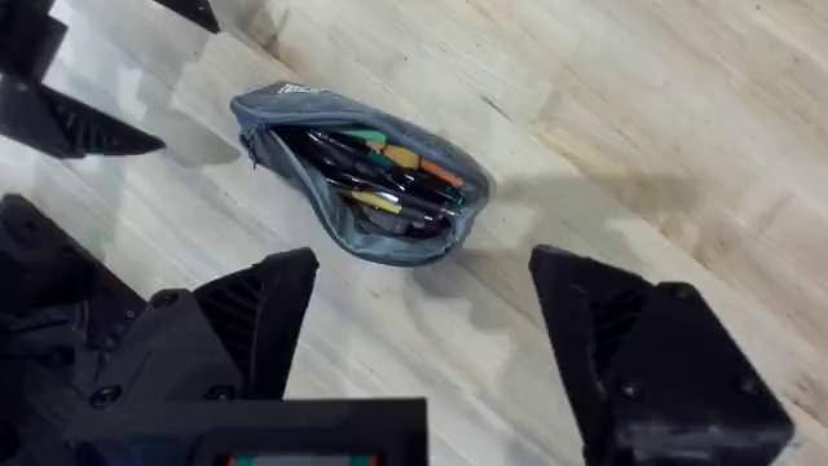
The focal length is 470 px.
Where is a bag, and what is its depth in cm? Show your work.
Location: (362, 176)
Edges: (233, 114), (468, 232)
Apparent span = sqrt((468 - 233)**2 + (232 - 114)**2) = 263 px
Real span ~ 22.0 cm
Depth = focal length * real span / apparent span = 470 * 22.0 / 263 = 39.3 cm
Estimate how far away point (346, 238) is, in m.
0.375
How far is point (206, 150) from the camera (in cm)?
47.9
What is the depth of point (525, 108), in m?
0.427
